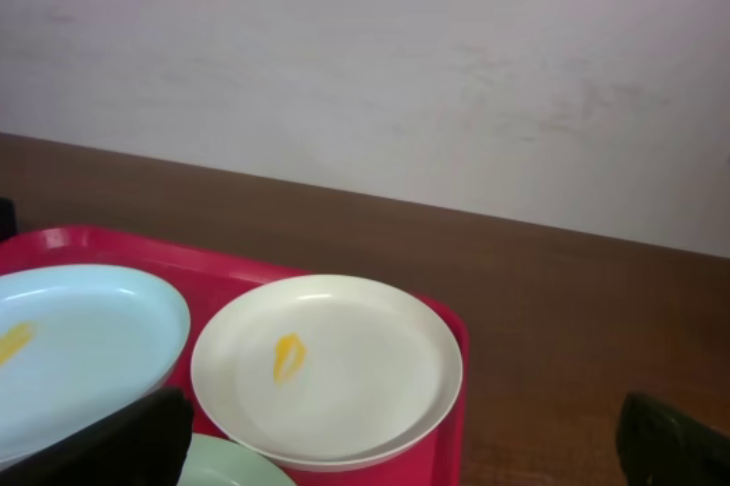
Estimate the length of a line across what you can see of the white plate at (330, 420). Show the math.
Actual span ≈ 18.5 cm
Edge pixels: (192, 372), (461, 372)
Apparent span = 461 - 192 = 269 px
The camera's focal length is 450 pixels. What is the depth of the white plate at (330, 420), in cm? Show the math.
Distance = focal length × actual span / apparent span = 450 × 18.5 / 269 = 30.9 cm
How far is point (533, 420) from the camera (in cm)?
32.1
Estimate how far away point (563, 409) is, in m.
0.334
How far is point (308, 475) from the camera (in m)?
0.257
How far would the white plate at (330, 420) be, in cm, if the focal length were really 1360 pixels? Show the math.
Distance = focal length × actual span / apparent span = 1360 × 18.5 / 269 = 93.5 cm
